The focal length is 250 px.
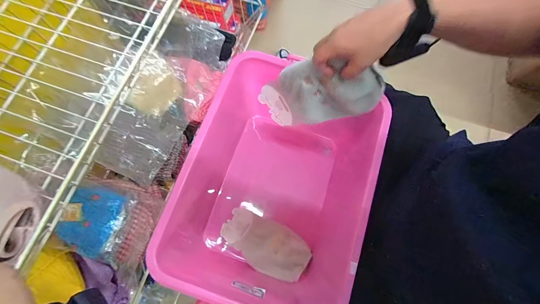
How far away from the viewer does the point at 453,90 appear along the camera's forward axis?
1.313m

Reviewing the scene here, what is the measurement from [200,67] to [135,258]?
455 millimetres

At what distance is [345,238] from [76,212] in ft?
2.309

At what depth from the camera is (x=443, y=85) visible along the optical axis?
131.5 centimetres

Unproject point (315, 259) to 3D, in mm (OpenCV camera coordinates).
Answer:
(128, 304, 710)

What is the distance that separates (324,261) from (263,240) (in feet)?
0.594

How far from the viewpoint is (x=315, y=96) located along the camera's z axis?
1.602 feet

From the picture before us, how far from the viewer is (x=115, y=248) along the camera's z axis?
0.576 m

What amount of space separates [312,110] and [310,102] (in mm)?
31

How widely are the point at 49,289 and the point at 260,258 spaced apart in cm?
47.5

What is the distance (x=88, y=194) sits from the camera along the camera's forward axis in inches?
23.80

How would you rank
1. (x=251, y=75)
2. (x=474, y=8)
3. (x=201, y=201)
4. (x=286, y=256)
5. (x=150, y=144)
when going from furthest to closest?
(x=201, y=201) → (x=286, y=256) → (x=251, y=75) → (x=150, y=144) → (x=474, y=8)

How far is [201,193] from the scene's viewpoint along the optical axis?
0.793 metres

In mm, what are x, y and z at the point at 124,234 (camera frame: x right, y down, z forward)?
(-347, 196, 599)

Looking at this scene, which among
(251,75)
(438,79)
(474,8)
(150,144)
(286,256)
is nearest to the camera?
(474,8)

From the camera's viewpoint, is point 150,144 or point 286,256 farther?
point 286,256

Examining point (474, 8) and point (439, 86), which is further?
point (439, 86)

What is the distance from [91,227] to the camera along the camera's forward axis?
1.866ft

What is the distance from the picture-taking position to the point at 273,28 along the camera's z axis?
1363mm

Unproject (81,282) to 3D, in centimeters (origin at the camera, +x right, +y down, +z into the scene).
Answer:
(-40.9, 28.3, 54.6)

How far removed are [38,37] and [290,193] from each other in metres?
0.739

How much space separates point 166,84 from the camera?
2.209 feet
